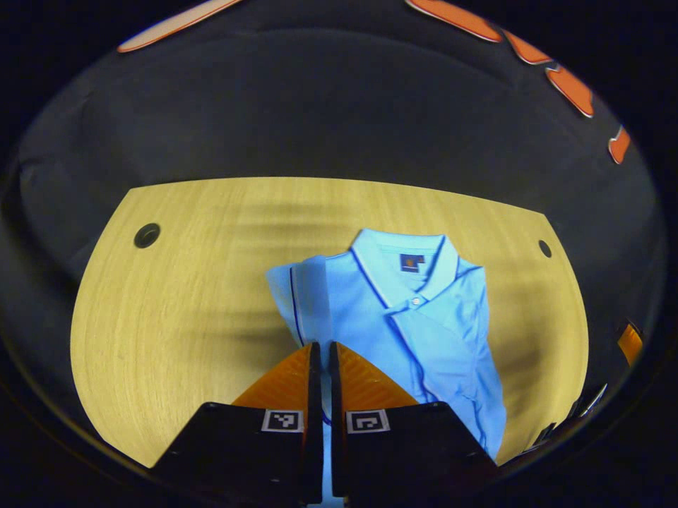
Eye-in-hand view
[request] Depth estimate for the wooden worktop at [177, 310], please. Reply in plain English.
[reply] Close to 0.235 metres.
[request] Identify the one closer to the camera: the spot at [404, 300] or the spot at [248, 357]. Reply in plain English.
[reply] That would be the spot at [248, 357].
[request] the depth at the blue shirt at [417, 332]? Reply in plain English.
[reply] 0.247 metres.
